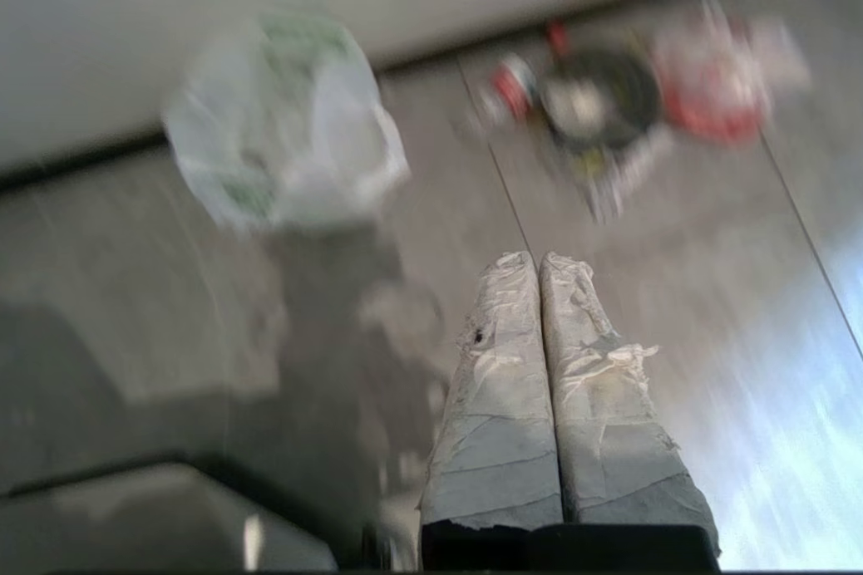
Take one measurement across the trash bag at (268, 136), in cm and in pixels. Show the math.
Real size ≈ 23.7 cm
Endpoints: (183, 174), (377, 88)
Apparent size = sqrt((377 - 183)^2 + (174 - 88)^2) = 212 px
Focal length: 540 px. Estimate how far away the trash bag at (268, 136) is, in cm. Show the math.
Depth = focal length * real size / apparent size = 540 * 23.7 / 212 = 60.4 cm
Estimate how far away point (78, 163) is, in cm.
74.0
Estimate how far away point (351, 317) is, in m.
0.748
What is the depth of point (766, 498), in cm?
76.4
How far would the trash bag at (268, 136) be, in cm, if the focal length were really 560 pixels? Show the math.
Depth = focal length * real size / apparent size = 560 * 23.7 / 212 = 62.6 cm
